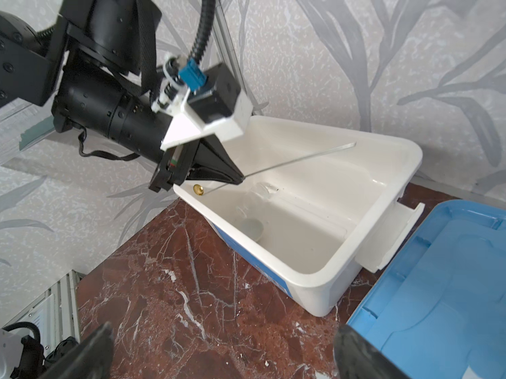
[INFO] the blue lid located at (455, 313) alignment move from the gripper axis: 12.2in to the right / 6.6in down.
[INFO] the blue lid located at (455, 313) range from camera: 11.7in.
